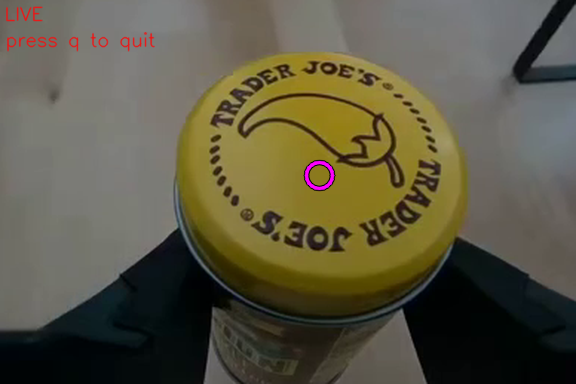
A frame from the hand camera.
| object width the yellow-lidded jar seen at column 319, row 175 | 0.05 meters. |
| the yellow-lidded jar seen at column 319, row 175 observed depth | 0.07 meters. |
